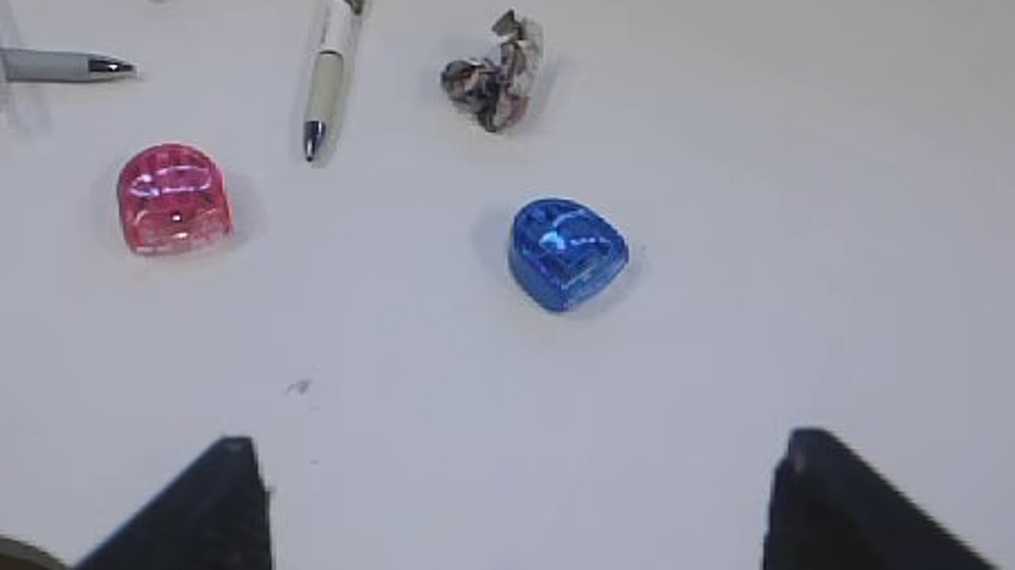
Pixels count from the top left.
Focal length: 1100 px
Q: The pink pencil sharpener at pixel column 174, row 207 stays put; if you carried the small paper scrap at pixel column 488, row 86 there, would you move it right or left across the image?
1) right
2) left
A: 2
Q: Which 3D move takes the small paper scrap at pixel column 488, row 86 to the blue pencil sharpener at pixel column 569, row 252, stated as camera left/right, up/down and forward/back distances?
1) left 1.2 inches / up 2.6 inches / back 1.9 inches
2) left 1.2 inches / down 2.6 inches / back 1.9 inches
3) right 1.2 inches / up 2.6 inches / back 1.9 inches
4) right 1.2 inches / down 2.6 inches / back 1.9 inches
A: 4
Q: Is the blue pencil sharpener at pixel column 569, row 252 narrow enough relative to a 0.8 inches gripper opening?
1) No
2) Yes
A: 1
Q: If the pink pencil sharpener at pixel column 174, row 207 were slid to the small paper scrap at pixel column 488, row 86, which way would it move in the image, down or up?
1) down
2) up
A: 2
